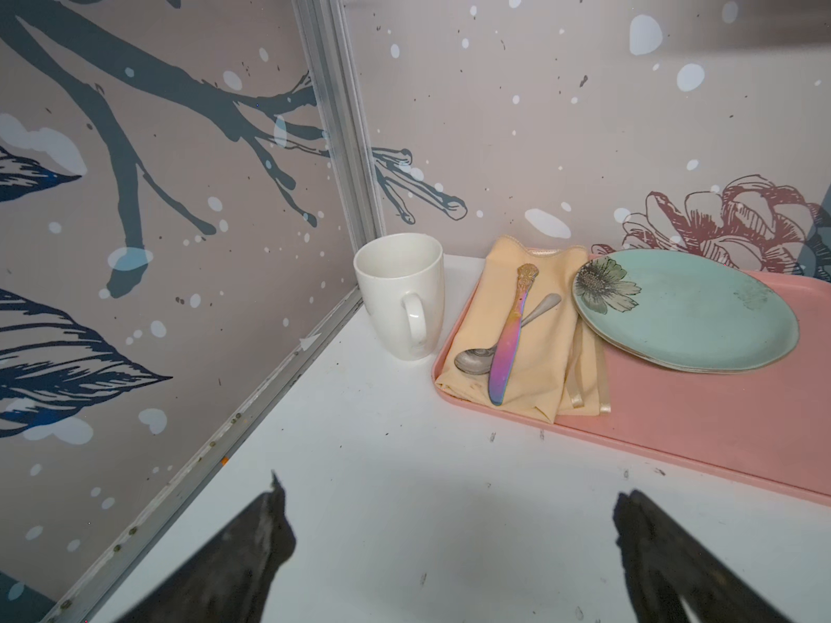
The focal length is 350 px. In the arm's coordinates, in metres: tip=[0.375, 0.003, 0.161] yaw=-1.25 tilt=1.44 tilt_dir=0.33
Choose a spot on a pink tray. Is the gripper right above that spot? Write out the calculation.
Pink tray: pixel (762, 435)
Where the gripper would land: below the image
Error right in the image ≈ 0.228 m
Error up in the image ≈ 0.118 m
Image right, in the arm's axes = (cos(yaw), sin(yaw)) = (cos(-1.25), sin(-1.25)) = (0.315, -0.949)
Image up, in the arm's axes = (-sin(yaw), cos(yaw)) = (0.949, 0.315)
Move = error right · image right + error up · image up = 0.228 · (0.315, -0.949) + 0.118 · (0.949, 0.315) = (0.184, -0.179) m
Target = tip + move = (0.375, 0.003) + (0.184, -0.179) = (0.559, -0.176) m
Length of the move = √(0.184² + (-0.179)²) = 0.257 m
Lined up (within 0.02 m)? 0.257 ≥ 0.02, so no
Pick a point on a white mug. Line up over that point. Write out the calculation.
White mug: pixel (401, 294)
Where the gripper would land: below the image
Error right in the image ≈ -0.043 m
Error up in the image ≈ 0.200 m
Image right, in the arm's axes = (cos(yaw), sin(yaw)) = (cos(-1.25), sin(-1.25)) = (0.315, -0.949)
Image up, in the arm's axes = (-sin(yaw), cos(yaw)) = (0.949, 0.315)
Move = error right · image right + error up · image up = -0.043 · (0.315, -0.949) + 0.200 · (0.949, 0.315) = (0.176, 0.104) m
Target = tip + move = (0.375, 0.003) + (0.176, 0.104) = (0.551, 0.107) m
Length of the move = √(0.176² + 0.104²) = 0.204 m
Lined up already (within 0.02 m)? 0.204 ≥ 0.02, so no
